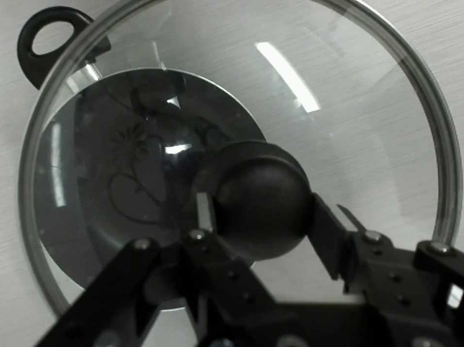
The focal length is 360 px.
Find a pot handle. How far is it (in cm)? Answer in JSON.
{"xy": [35, 64], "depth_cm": 32.4}
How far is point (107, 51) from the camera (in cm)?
20.6
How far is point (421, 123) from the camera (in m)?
0.447
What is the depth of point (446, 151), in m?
0.211
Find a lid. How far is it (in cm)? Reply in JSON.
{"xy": [109, 156], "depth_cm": 20.6}
